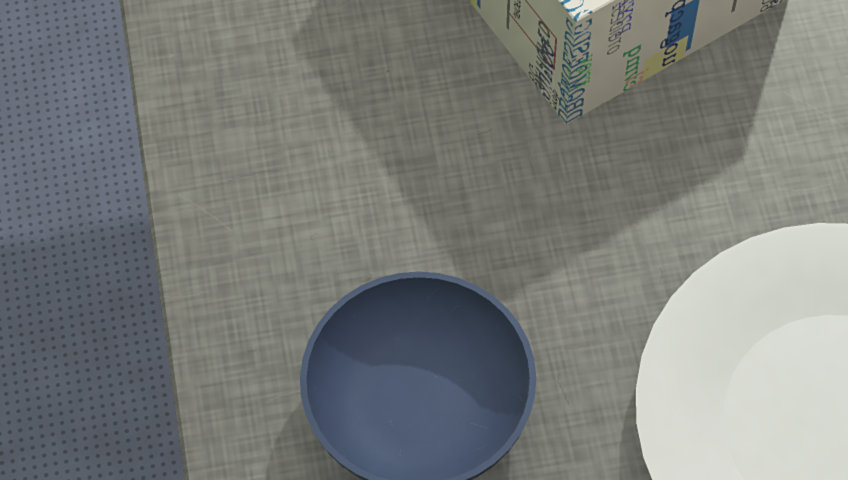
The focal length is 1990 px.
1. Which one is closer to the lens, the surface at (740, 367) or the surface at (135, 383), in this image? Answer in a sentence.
Measured from the camera, the closer of the surface at (740, 367) and the surface at (135, 383) is the surface at (740, 367).
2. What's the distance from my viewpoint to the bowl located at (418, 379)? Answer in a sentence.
Measured from the camera, the bowl located at (418, 379) is 36.8 in away.
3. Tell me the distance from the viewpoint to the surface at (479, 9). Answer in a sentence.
Relative to the camera, the surface at (479, 9) sits at a depth of 40.5 in.
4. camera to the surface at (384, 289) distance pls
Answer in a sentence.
The surface at (384, 289) lies at roughly 36.6 in from the camera.
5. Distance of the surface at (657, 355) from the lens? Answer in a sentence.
The surface at (657, 355) appears at a camera distance of 36.4 in.
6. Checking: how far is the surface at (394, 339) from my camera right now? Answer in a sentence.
The photo places the surface at (394, 339) at a depth of 37.1 in.
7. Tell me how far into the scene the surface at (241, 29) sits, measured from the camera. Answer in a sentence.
Measured from the camera, the surface at (241, 29) is 40.6 in away.
